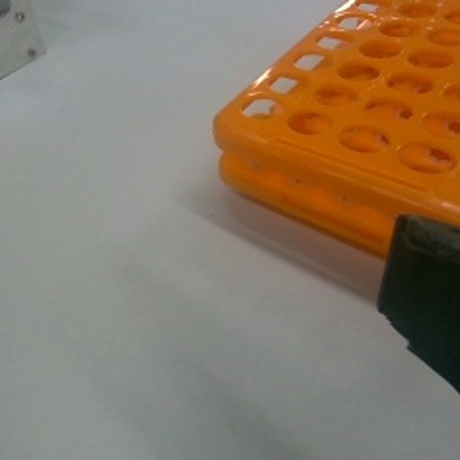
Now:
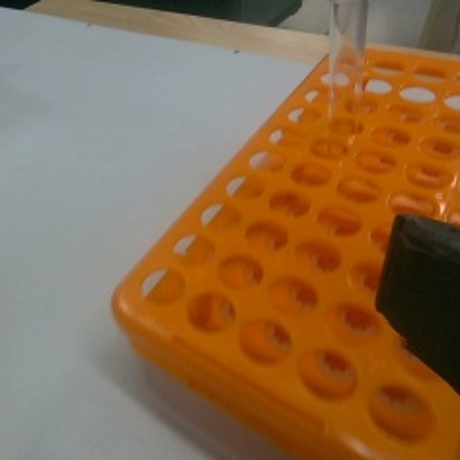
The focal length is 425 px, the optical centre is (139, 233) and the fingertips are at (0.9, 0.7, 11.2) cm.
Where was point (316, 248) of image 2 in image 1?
[409, 78]
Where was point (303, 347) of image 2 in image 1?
[402, 141]
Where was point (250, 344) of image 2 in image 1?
[350, 142]
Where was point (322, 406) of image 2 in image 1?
[424, 177]
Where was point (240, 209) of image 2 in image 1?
[332, 56]
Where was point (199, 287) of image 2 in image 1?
[297, 107]
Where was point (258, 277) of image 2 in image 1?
[353, 99]
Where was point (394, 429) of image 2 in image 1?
out of view
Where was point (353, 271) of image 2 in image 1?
[447, 91]
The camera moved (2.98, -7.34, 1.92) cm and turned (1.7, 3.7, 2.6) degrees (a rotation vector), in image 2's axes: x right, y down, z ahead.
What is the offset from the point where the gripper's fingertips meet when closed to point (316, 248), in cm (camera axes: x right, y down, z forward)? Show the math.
In image 1: (409, 78)
Lens distortion: small
With the camera's turn undone = (409, 78) rotated by (-1.7, -3.7, -2.6) degrees = (363, 87)
Disparity in y = 87 - 248 = -161 px
Pixels from centre = 87 - 233 = -146 px
Depth = (focal length · move down - pixels from centre · move ahead) / disparity = (425 · (-7.34) - (-146) · 1.92) / (-161) = (-3119.5 - (-280.32)) / (-161) = -2839.18 / (-161) = 17.6 cm
Right of the camera = (x - centre x) · depth / focal length = (316 - 139) · 17.6 / 425 = 7.3 cm
Down from the camera = (y - centre y) · depth / focal length = (248 - 233) · 17.6 / 425 = 0.6 cm
From the fingertips = (right, down, depth) - fingertips = (7.3, 0.6, 17.6) - (0.9, 0.7, 11.2) = (6.4, -0.1, 6.4) cm
Between the fingers? no
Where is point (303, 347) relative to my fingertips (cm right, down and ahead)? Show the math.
In image 1: (402, 141)
Lens distortion: small
With the camera's turn undone = (402, 141) rotated by (-1.7, -3.7, -2.6) degrees = (360, 146)
Disparity in y = 146 - 347 = -201 px
Pixels from centre = 146 - 233 = -87 px
Depth = (focal length · move down - pixels from centre · move ahead) / disparity = (425 · (-7.34) - (-87) · 1.92) / (-201) = (-3119.5 - (-167.04)) / (-201) = -2952.46 / (-201) = 14.7 cm
Right of the camera = (x - centre x) · depth / focal length = (303 - 139) · 14.7 / 425 = 5.7 cm
Down from the camera = (y - centre y) · depth / focal length = (347 - 233) · 14.7 / 425 = 3.9 cm
From the fingertips = (right, down, depth) - fingertips = (5.7, 3.9, 14.7) - (0.9, 0.7, 11.2) = (4.8, 3.2, 3.5) cm
Between the fingers? no
